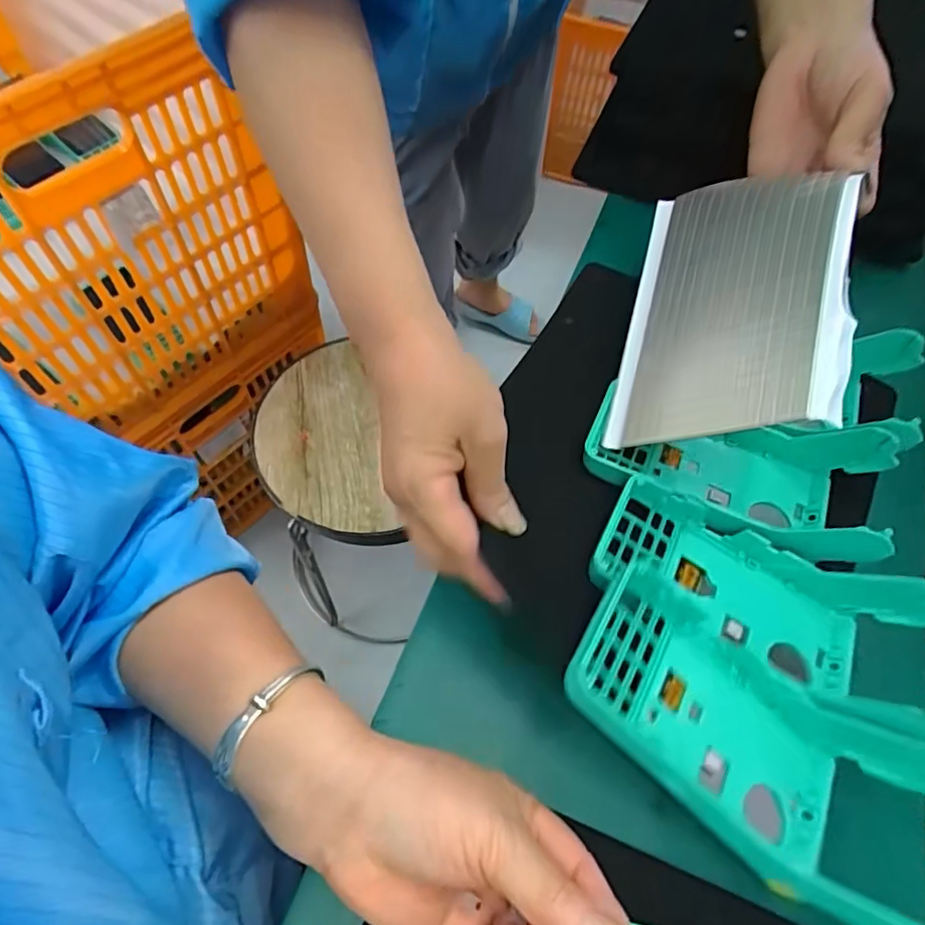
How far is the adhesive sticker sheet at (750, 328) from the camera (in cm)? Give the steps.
Edge pixels: (733, 180), (733, 431)
True size ≈ 15.3 cm
Apparent size = 431 - 180 = 251 px
Focal length ≈ 590 px
Depth = focal length · true size / apparent size = 590 · 15.3 / 251 = 36.0 cm
